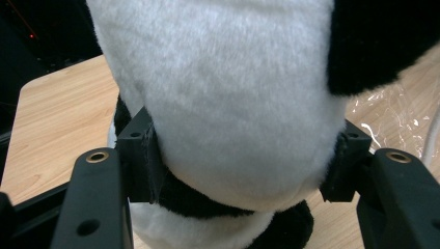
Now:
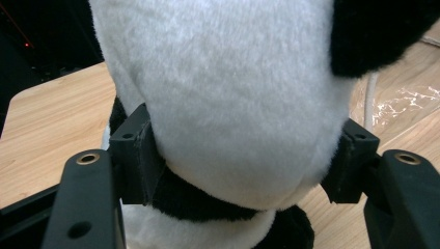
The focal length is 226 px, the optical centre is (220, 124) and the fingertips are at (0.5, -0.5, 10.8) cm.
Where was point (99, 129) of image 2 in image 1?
[105, 116]
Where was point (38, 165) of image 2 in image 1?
[50, 149]
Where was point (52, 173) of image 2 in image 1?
[63, 157]
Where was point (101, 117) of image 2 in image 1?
[107, 106]
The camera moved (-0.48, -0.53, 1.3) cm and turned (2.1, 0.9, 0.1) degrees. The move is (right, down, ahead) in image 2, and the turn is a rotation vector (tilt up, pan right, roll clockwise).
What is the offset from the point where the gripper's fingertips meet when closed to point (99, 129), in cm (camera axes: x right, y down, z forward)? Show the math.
In image 1: (105, 116)
Lens distortion: small
Corrected for the turn = (105, 116) rotated by (-2.1, -0.9, -0.1) degrees = (101, 124)
Shift in y = 124 - 129 = -5 px, too small to triangulate
Depth: about 28.4 cm
Right of the camera = (x - centre x) * depth / focal length = (99 - 220) * 28.4 / 226 = -15.2 cm
Down from the camera = (y - centre y) * depth / focal length = (129 - 124) * 28.4 / 226 = 0.6 cm
From the fingertips = (right, down, depth) - fingertips = (-15.2, 0.6, 28.4) - (0.5, -0.5, 10.8) = (-15.7, 1.1, 17.6) cm
Is that point where the fingertips would close? no
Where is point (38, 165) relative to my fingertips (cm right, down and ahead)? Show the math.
In image 1: (50, 149)
Lens distortion: small
Corrected for the turn = (50, 149) rotated by (-2.1, -0.9, -0.1) degrees = (44, 158)
Shift in y = 158 - 165 = -7 px, too small to triangulate
Depth: about 25.1 cm
Right of the camera: about -20.4 cm
Down from the camera: about 4.6 cm
From the fingertips = (right, down, depth) - fingertips = (-20.4, 4.6, 25.1) - (0.5, -0.5, 10.8) = (-20.9, 5.1, 14.3) cm
Is that point where the fingertips would close? no
